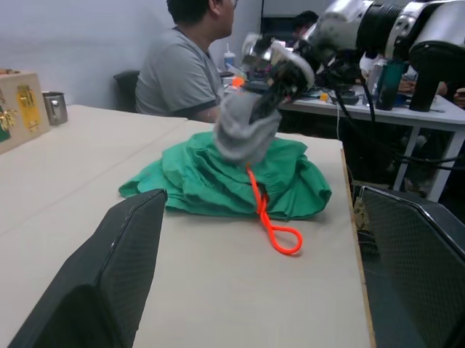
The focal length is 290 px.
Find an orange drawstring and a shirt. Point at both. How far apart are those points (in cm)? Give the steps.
Orange drawstring: at (262, 199), depth: about 36.7 cm
Shirt: at (179, 80), depth: about 86.9 cm
Difference in the image plane: about 37.3 cm
Depth difference = 86.9 - 36.7 = 50.2 cm
Straight-line distance = sqrt(difference in the image plane^2 + depth difference^2) = sqrt(37.3^2 + 50.2^2) = 62.5 cm
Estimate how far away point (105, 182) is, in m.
0.439
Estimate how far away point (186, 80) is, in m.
0.869
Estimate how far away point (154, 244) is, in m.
0.087
